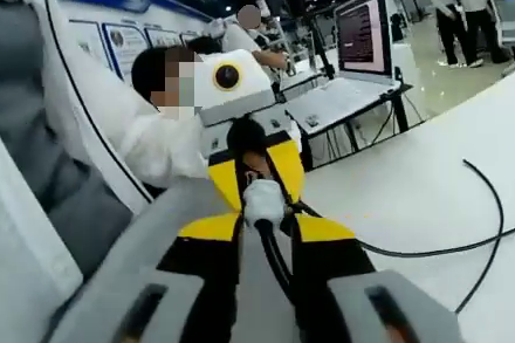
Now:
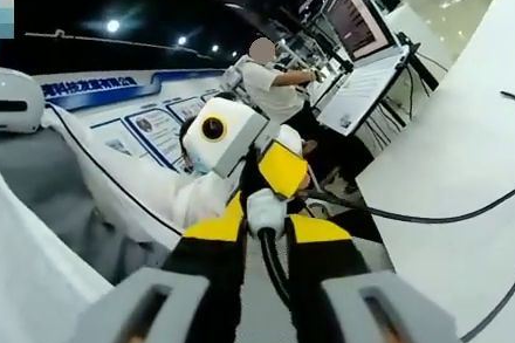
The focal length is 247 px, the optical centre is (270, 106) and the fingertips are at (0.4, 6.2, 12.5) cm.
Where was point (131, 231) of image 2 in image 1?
[69, 143]
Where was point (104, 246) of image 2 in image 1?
[41, 155]
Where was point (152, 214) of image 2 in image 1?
[102, 133]
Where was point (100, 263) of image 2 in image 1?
[32, 174]
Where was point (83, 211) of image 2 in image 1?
[30, 108]
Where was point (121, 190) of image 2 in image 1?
[76, 96]
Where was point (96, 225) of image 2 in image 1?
[39, 128]
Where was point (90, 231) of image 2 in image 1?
[32, 134]
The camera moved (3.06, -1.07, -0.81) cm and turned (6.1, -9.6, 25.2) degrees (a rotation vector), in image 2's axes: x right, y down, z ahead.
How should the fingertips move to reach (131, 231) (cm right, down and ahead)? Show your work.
In image 1: (69, 143)
Lens distortion: too large to triangulate
Depth by eye ≈ 24.9 cm
Right of the camera ≈ -17.7 cm
Down from the camera ≈ 15.9 cm
Offset = (right, down, depth) - fingertips = (-17.7, 15.9, 24.9) - (0.4, 6.2, 12.5) = (-18.1, 9.7, 12.4) cm
Between the fingers? no
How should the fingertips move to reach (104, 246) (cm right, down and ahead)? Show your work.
In image 1: (41, 155)
Lens distortion: too large to triangulate
Depth by eye ≈ 18.5 cm
Right of the camera ≈ -17.5 cm
Down from the camera ≈ 14.7 cm
Offset = (right, down, depth) - fingertips = (-17.5, 14.7, 18.5) - (0.4, 6.2, 12.5) = (-17.9, 8.5, 6.0) cm
Between the fingers? no
